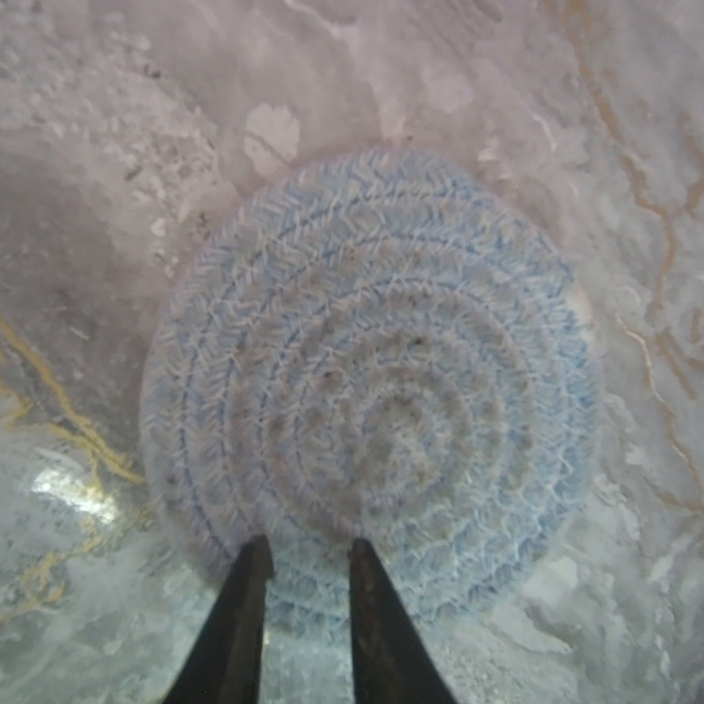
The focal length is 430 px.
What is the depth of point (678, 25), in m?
0.096
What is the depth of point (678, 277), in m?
0.106
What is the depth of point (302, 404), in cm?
9.6
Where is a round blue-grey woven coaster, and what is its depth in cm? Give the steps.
Pixel: (368, 372)
Edge pixels: (140, 411), (594, 363)
Span in pixels = √((594 − 140)² + (411 − 363)²) = 457 px
Physical span ≈ 10.7 cm
Depth = focal length × physical span / span in pixels = 430 × 10.7 / 457 = 10.1 cm
